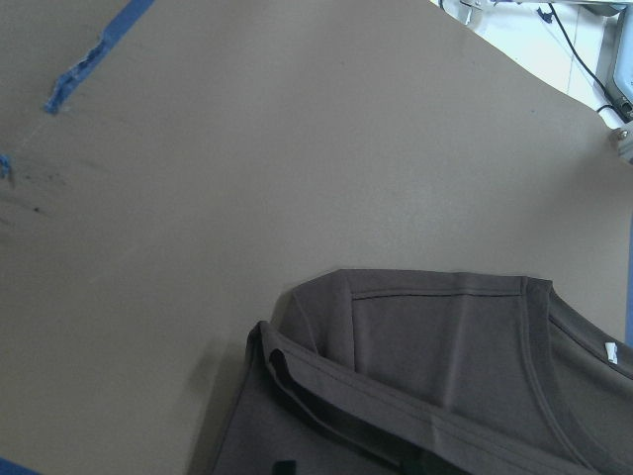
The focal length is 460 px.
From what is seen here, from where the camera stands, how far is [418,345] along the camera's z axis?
264 mm

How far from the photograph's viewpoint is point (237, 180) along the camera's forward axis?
25.7 cm

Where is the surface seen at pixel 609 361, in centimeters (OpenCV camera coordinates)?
(20.4, 8.5, 31.9)

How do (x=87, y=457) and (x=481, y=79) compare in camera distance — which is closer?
(x=87, y=457)

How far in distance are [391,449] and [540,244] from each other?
0.190 meters

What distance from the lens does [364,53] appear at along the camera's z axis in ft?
1.075

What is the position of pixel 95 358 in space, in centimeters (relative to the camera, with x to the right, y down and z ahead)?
(-9.7, 5.2, 20.1)

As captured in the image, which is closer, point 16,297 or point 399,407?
point 16,297

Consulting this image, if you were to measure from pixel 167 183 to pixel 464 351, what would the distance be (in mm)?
195

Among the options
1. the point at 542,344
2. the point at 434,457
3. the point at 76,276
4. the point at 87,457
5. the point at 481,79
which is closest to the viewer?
the point at 87,457

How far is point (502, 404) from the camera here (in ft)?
0.895

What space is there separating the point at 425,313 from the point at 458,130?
14.6cm

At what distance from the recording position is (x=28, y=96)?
22.8 centimetres

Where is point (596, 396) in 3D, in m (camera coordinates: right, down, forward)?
(0.186, 0.103, 0.304)

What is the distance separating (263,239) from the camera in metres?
0.251

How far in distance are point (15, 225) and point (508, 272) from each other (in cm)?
28.7

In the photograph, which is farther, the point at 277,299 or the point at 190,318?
the point at 277,299

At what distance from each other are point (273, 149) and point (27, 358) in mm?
162

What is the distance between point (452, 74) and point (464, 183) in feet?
0.312

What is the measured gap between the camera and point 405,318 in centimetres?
26.7

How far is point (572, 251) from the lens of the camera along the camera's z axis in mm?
342

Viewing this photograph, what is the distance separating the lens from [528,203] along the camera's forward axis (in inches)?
13.44

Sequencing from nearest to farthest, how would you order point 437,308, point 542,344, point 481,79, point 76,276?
point 76,276, point 437,308, point 542,344, point 481,79
